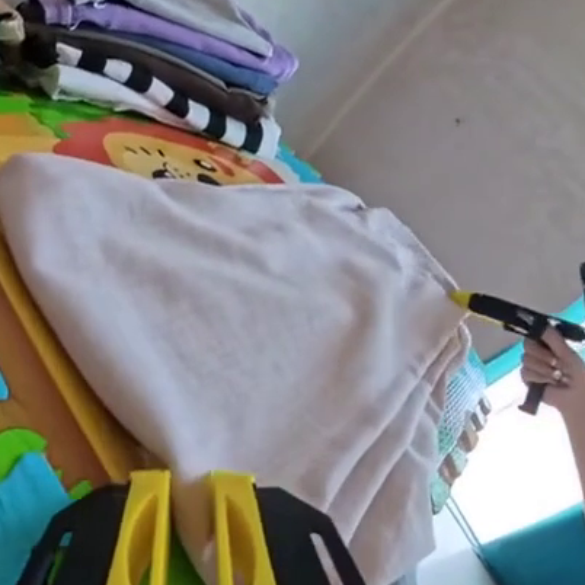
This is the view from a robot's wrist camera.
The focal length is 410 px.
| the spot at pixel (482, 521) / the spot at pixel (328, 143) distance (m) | 1.92 |
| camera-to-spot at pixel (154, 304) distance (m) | 0.26 |
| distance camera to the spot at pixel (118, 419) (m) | 0.18 |
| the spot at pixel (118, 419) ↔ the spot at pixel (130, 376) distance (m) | 0.02 |
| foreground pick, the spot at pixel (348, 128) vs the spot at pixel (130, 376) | spot at pixel (130, 376) |
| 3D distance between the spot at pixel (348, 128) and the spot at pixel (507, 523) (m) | 1.95 |
